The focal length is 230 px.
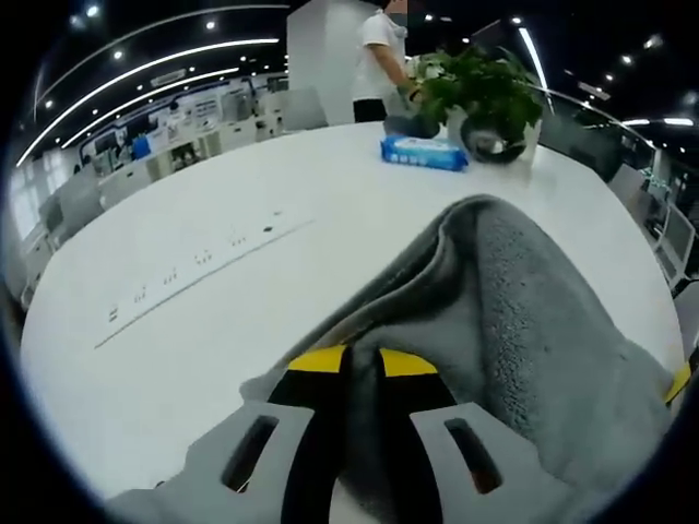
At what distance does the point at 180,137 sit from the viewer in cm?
186.0

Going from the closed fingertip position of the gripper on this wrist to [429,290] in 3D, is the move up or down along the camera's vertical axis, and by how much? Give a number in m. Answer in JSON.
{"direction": "up", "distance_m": 0.030}

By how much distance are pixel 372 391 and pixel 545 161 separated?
3.342ft

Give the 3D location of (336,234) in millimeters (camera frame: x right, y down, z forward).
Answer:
(-21, -18, 220)

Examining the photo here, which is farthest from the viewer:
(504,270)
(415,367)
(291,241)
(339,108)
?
(339,108)

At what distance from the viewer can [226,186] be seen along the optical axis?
35.0 cm

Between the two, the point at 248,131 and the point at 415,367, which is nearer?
the point at 415,367

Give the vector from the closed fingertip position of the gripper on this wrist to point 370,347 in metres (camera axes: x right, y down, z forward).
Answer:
(0.008, -0.004, -0.016)

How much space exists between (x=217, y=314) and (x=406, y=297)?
131 mm

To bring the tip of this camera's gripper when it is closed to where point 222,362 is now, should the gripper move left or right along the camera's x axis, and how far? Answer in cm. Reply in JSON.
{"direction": "left", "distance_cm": 8.1}

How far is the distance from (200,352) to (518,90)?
645mm

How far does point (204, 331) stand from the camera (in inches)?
5.08

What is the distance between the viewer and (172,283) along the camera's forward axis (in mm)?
163

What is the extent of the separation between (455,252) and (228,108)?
3.346 metres

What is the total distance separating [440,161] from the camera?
378 mm

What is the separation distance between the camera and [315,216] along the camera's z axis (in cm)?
24.7

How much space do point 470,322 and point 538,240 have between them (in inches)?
2.32

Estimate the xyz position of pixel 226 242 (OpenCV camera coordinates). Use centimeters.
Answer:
(-13.6, -1.1, 21.1)

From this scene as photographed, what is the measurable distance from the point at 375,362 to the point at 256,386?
67 mm

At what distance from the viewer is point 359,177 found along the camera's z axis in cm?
34.3

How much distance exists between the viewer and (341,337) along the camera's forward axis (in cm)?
11.3

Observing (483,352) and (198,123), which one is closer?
(483,352)

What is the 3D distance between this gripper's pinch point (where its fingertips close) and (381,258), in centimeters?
8.3

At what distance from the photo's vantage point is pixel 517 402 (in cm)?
7.0

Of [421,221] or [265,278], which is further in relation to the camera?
[421,221]

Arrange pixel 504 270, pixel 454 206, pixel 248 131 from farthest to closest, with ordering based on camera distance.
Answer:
pixel 248 131 → pixel 454 206 → pixel 504 270

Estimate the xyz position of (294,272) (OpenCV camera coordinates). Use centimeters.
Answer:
(-5.1, 1.5, 17.8)
